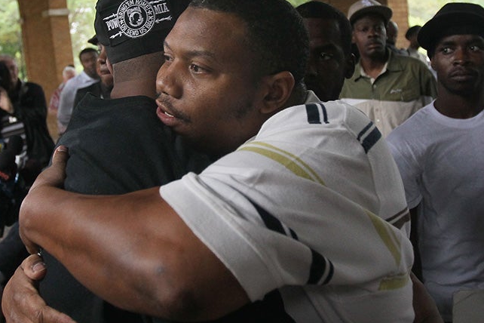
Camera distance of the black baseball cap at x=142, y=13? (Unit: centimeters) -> Around 176.2 cm
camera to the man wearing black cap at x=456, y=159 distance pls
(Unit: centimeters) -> Around 263.7 cm
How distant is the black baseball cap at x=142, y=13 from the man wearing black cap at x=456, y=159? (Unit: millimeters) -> Around 1249 mm
